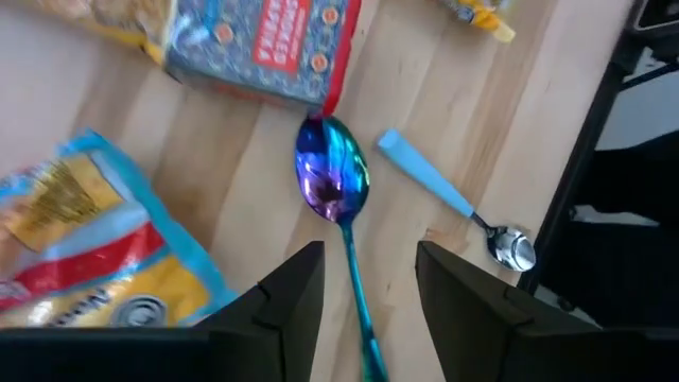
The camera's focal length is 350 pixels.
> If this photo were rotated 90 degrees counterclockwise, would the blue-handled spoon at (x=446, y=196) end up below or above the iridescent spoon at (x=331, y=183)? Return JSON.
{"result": "above"}
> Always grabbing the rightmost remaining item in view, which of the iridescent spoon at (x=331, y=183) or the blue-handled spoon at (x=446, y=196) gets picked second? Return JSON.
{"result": "the iridescent spoon"}
